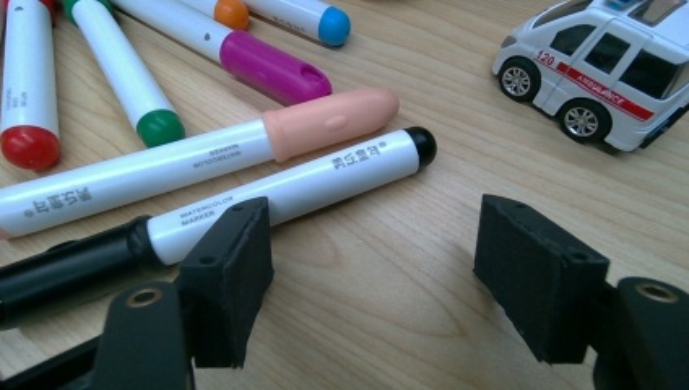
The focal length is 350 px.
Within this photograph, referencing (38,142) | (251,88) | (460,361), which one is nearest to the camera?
(460,361)

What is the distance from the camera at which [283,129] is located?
11.8 centimetres

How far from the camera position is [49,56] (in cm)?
14.3

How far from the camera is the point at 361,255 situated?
107 mm

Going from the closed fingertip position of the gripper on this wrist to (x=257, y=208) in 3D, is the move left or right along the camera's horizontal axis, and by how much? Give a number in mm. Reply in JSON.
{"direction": "left", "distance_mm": 30}

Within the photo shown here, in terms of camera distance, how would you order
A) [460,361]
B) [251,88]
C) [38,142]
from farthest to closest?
1. [251,88]
2. [38,142]
3. [460,361]

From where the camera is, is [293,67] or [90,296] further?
[293,67]

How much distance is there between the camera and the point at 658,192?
118 mm

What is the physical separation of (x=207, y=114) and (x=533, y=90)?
0.12m

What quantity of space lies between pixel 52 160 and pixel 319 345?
11.2cm

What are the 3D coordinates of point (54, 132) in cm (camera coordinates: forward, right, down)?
(12.1, -10.0, -2.2)

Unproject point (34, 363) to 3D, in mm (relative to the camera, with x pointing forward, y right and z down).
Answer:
(92, -81, 44)

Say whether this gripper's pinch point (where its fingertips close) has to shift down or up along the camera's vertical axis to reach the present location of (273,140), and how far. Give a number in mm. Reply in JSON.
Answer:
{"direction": "up", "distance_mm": 25}

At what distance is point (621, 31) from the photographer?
104 millimetres

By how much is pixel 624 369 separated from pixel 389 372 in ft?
0.17

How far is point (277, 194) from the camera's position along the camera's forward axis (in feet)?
0.34

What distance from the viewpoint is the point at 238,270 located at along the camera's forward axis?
68mm

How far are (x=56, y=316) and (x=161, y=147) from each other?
0.06 meters

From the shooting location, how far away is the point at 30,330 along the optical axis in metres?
0.10

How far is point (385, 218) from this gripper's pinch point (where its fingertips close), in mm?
5

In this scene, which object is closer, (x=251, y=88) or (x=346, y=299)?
(x=346, y=299)

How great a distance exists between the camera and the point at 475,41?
159mm

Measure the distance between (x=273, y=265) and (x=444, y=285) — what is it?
1.99 inches

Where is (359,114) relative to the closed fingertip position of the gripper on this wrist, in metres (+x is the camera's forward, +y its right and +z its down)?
(0.010, -0.003, -0.034)

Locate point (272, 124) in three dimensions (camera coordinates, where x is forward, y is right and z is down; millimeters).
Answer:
(117, -24, -23)

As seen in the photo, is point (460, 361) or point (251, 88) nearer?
point (460, 361)

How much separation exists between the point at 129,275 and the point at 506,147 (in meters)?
0.13
